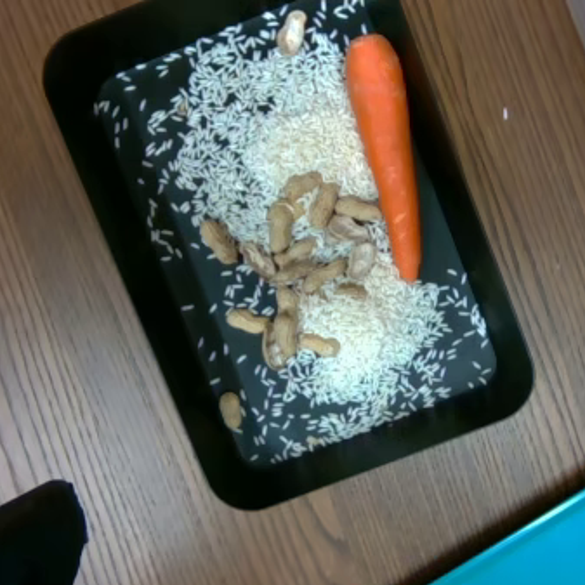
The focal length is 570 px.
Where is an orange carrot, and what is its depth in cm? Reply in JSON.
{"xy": [375, 80], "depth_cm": 29.4}
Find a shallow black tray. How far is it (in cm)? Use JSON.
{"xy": [151, 28], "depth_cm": 30.4}
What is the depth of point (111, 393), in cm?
34.1
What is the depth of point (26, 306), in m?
0.336
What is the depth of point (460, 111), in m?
0.326
